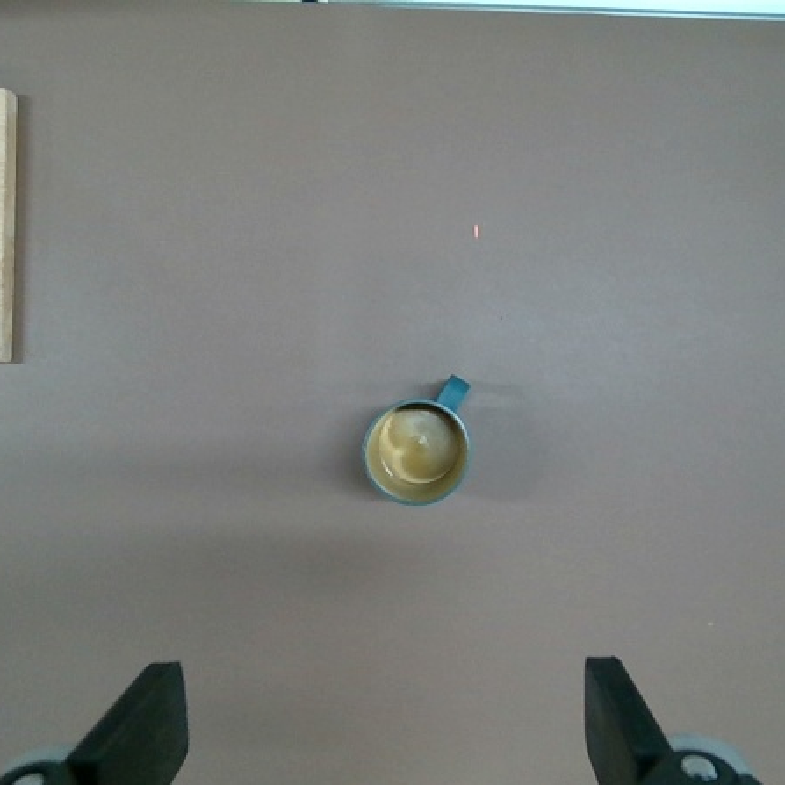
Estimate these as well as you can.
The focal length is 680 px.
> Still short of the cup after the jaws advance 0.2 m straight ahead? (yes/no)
Yes.
